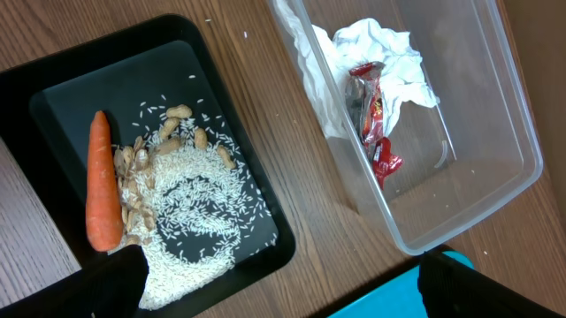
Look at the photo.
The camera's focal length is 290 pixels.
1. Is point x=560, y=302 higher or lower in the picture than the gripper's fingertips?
lower
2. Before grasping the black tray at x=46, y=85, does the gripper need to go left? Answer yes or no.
yes
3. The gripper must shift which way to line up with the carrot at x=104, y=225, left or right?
left
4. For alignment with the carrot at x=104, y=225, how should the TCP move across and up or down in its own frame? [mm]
left: 169; down: 101
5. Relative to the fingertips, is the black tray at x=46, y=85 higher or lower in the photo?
higher
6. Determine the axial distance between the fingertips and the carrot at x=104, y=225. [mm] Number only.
142
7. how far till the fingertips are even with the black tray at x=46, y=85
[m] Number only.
0.202
